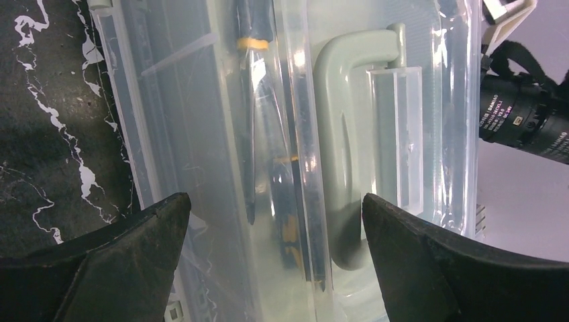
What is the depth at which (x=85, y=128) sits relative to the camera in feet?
0.811

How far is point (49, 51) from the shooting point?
227 mm

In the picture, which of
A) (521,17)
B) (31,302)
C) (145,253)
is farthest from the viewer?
(521,17)

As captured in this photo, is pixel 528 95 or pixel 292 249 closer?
pixel 292 249

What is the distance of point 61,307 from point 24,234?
0.233 meters

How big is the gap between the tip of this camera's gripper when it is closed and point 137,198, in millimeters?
186

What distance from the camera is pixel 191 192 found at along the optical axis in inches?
6.03

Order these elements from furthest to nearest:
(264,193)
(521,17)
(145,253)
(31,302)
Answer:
(521,17), (264,193), (145,253), (31,302)

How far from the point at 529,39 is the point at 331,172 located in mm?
690

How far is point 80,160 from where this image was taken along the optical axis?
0.813 ft

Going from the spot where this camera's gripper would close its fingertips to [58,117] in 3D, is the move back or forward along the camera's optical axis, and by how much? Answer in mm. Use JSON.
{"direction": "forward", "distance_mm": 86}

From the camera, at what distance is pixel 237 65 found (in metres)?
0.114

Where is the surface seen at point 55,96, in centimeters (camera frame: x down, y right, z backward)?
(-5.5, -18.2, -23.3)

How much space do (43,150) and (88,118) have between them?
4.2cm

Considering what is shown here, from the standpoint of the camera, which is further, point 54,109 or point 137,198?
point 137,198

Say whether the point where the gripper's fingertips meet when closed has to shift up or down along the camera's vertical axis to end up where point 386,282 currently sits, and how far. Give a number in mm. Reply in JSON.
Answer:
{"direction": "down", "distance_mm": 30}

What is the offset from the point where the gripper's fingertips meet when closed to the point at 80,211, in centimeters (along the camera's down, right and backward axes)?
(2.4, -17.2, -10.2)

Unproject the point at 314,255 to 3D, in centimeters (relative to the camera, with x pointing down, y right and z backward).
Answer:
(4.4, 1.7, -13.8)

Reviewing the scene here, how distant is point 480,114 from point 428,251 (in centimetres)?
22.3

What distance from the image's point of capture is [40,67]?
225mm

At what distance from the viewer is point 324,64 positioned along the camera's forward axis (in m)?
0.129

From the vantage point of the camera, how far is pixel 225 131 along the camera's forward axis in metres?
0.121

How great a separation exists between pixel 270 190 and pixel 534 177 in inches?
30.17

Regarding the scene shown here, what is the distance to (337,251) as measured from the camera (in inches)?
5.76

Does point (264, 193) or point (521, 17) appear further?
point (521, 17)

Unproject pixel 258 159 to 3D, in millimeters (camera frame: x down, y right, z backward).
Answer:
(-2, -9, -123)

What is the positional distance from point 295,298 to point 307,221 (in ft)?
0.128
